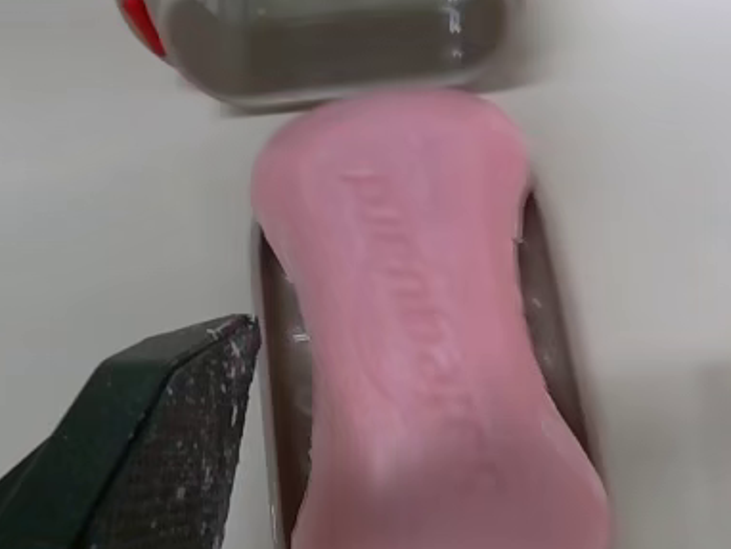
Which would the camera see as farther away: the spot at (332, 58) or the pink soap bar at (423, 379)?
That's the spot at (332, 58).
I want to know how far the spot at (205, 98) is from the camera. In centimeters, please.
Approximately 14.7 cm.
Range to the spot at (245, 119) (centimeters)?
Somewhere near 14.3 cm.
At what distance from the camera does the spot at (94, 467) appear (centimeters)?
It's 6.3 cm away.
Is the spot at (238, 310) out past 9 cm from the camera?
Yes.
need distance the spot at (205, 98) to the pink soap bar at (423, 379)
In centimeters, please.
Around 7.8 cm, point to point.
